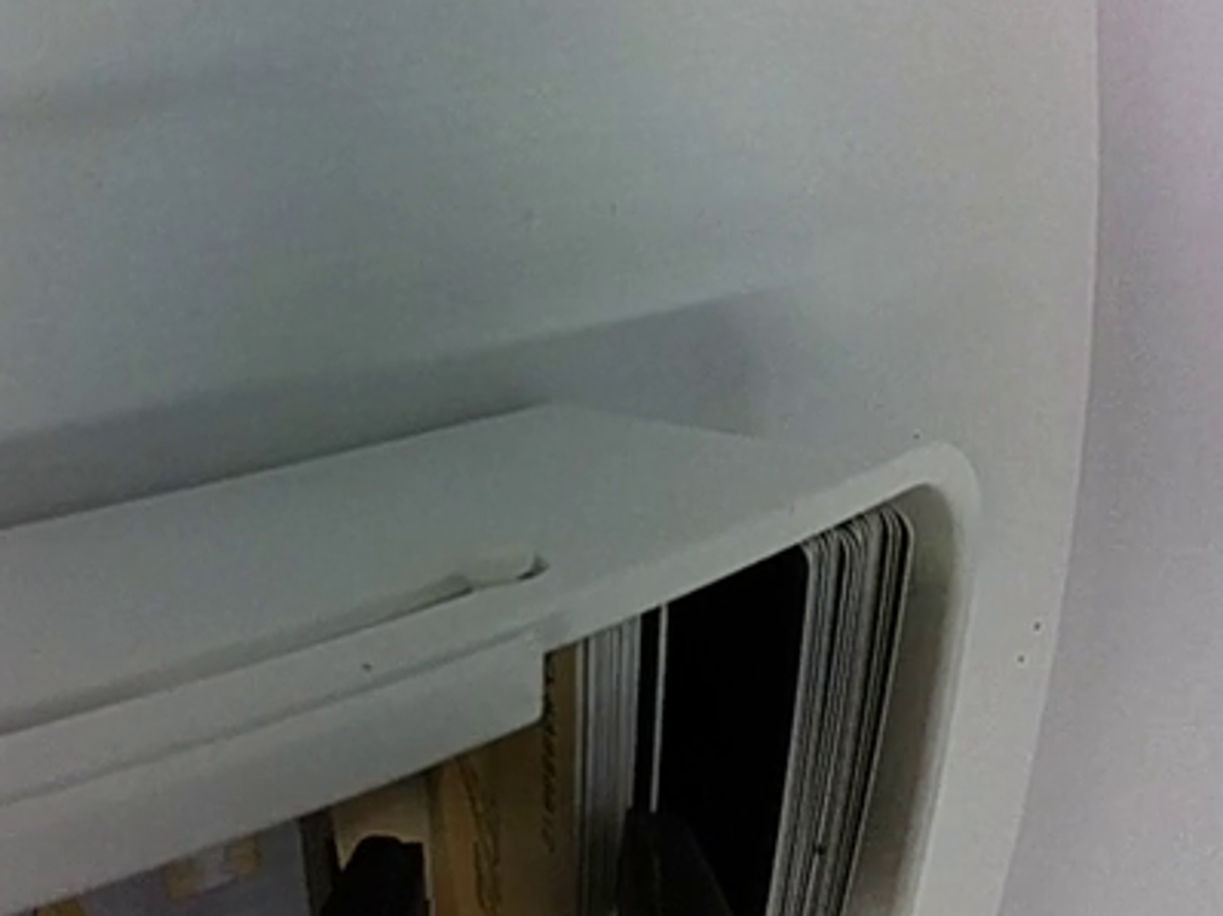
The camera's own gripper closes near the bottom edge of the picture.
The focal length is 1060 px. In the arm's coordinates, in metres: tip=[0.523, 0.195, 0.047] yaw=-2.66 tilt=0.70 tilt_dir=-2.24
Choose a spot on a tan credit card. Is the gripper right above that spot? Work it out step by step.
Tan credit card: pixel (488, 911)
Where the gripper would land: (492, 882)
Error right in the image ≈ 0.003 m
Error up in the image ≈ -0.009 m
Image right, in the arm's axes = (cos(yaw), sin(yaw)) = (cos(-2.66), sin(-2.66)) = (-0.886, -0.463)
Image up, in the arm's axes = (-sin(yaw), cos(yaw)) = (0.463, -0.886)
Move = error right × image right + error up × image up = 0.003 × (-0.886, -0.463) + (-0.009) × (0.463, -0.886) = (-0.007, 0.007) m
Goal = tip + move = (0.523, 0.195) + (-0.007, 0.007) = (0.516, 0.202) m
Length of the move = √((-0.007)² + 0.007²) = 0.010 m
Lined up (within 0.02 m)? 0.010 < 0.02, so yes
